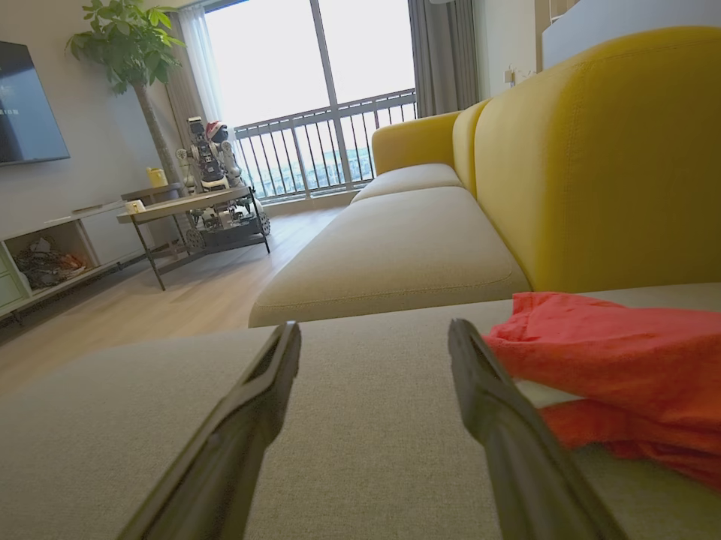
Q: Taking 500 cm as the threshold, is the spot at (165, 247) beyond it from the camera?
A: No.
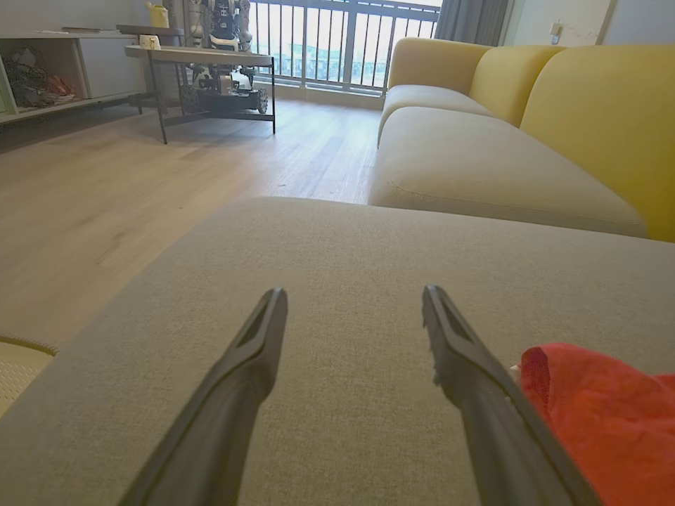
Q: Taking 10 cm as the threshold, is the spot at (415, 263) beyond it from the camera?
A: Yes.
